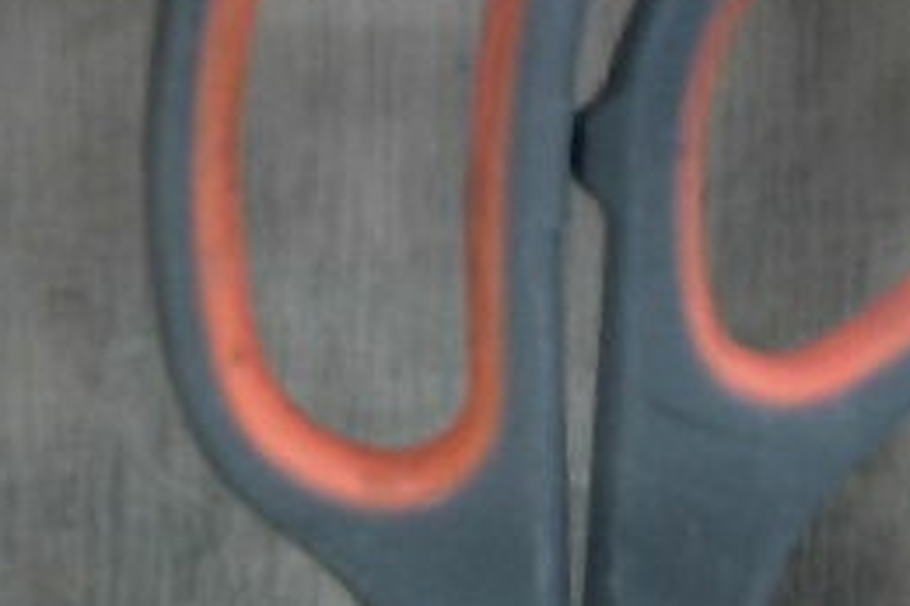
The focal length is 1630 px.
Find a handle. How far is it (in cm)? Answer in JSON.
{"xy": [442, 530], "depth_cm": 13.7}
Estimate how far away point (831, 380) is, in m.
0.136
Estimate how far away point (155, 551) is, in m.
0.182
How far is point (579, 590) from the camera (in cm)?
16.4
